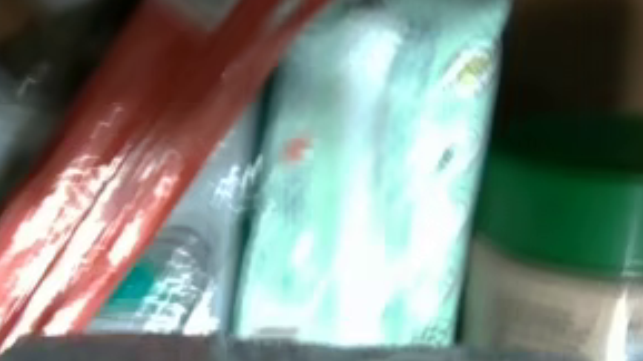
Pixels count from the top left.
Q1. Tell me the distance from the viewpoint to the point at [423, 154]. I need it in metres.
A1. 0.178 metres.

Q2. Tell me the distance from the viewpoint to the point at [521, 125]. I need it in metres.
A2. 0.205 metres.

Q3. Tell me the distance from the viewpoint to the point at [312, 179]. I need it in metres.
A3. 0.170 metres.

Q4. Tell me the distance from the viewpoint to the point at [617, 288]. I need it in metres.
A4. 0.171 metres.

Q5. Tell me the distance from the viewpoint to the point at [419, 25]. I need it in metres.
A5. 0.166 metres.

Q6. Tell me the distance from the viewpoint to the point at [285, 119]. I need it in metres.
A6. 0.162 metres.

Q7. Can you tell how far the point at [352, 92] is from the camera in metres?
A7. 0.165 metres.

